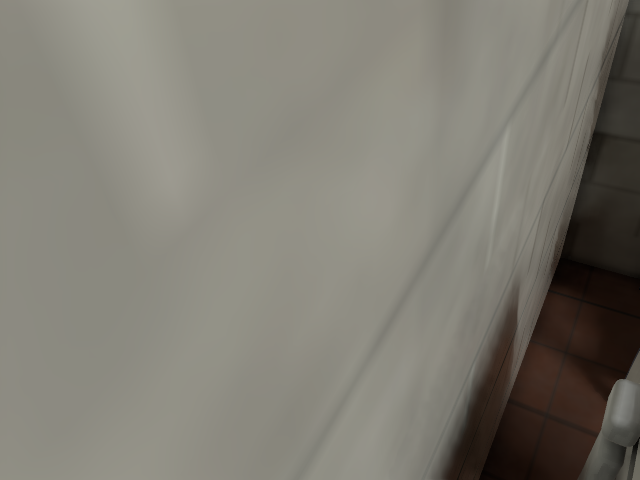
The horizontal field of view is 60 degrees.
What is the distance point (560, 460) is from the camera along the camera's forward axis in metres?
1.256

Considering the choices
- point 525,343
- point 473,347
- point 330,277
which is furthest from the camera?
point 525,343

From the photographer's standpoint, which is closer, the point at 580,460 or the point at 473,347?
the point at 473,347

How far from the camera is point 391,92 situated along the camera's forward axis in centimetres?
19.7

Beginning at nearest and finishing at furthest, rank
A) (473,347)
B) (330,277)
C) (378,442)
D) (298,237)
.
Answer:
1. (298,237)
2. (330,277)
3. (378,442)
4. (473,347)

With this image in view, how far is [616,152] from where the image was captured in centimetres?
140.8

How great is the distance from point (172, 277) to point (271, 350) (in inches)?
2.35

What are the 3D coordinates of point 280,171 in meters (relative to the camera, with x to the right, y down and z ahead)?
(-0.010, -0.018, 0.147)

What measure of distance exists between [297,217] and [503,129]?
276mm

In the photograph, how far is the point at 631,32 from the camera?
48.00 inches

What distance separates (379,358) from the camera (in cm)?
27.8

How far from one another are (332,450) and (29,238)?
0.198 metres

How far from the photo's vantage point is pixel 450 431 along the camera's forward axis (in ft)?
1.943

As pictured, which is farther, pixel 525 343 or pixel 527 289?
pixel 525 343

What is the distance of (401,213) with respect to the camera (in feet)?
0.803

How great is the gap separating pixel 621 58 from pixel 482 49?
119.1 centimetres

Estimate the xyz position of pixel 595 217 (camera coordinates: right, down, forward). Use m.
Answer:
(0.774, -0.063, 1.557)

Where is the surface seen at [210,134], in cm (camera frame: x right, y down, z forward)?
(-2.3, -2.2, 11.8)

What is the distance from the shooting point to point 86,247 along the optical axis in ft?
0.320

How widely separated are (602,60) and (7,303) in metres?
1.128

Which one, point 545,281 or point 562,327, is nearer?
point 545,281

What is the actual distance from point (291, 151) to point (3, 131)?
80mm

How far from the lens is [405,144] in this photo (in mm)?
225
